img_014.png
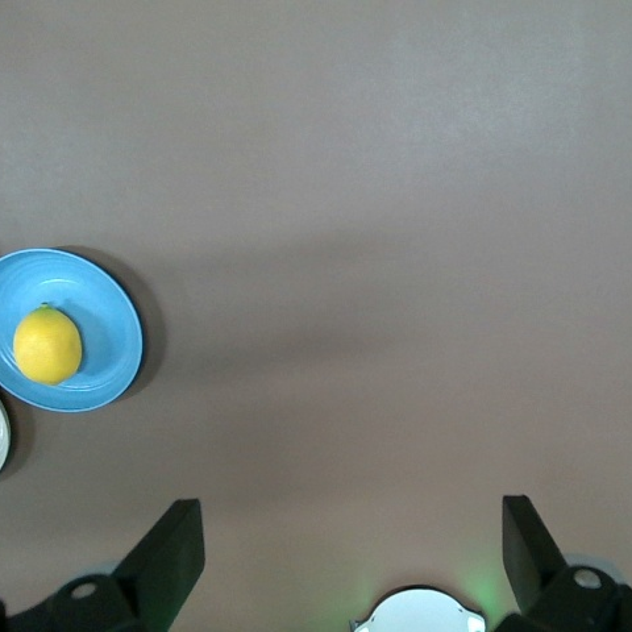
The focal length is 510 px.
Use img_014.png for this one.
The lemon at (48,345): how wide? 76 mm
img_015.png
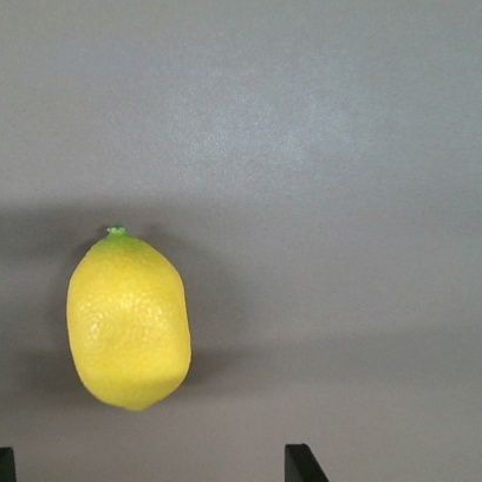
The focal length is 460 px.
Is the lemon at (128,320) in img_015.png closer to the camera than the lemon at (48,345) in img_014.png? Yes
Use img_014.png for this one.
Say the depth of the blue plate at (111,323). 594 mm
